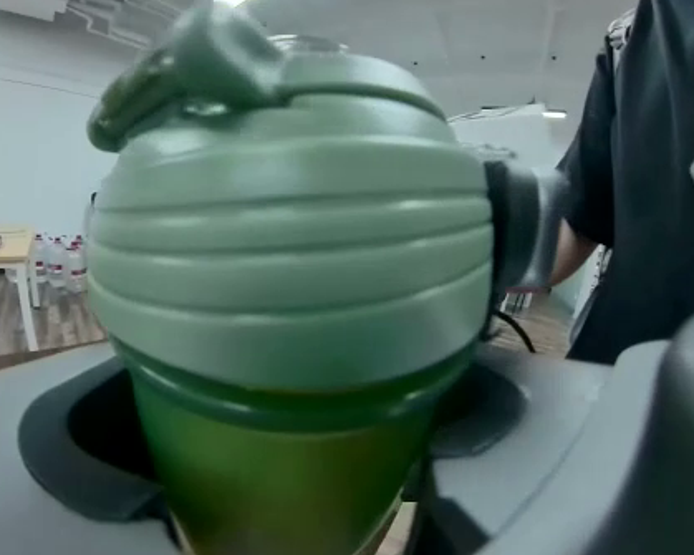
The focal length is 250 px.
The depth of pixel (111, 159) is 1.87m.
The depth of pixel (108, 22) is 0.85m.
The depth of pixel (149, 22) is 1.29m.
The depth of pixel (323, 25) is 2.30m.
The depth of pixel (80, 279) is 1.63m.
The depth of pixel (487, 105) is 3.29m.
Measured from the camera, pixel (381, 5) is 1.92m away.
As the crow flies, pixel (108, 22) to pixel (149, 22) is 0.64m.
